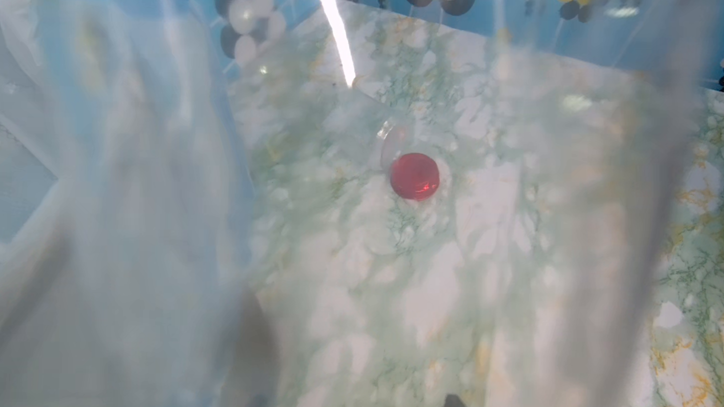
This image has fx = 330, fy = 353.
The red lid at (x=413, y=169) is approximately 5.9 centimetres in width.
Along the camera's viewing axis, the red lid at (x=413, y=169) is 43.1 centimetres out.
